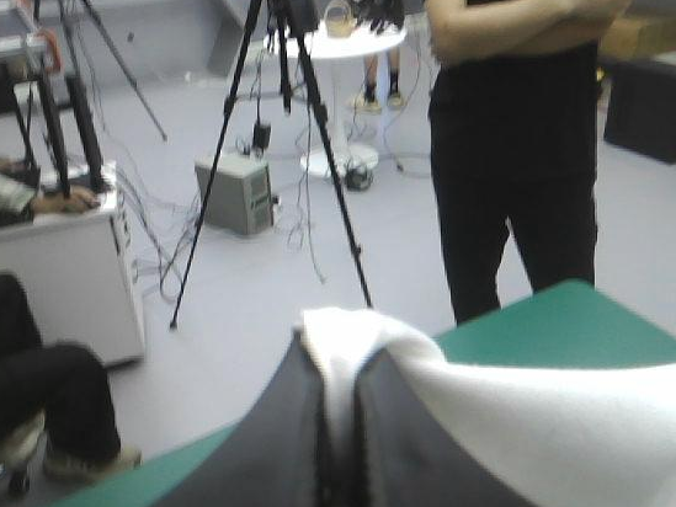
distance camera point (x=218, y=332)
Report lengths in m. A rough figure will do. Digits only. 2.52
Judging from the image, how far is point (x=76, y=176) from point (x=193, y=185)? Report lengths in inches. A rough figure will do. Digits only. 58
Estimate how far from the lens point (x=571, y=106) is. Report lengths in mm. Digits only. 1274
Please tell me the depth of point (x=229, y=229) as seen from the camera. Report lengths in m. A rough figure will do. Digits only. 3.27
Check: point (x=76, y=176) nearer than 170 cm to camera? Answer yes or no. No
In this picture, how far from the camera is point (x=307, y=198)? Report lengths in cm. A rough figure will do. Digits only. 352
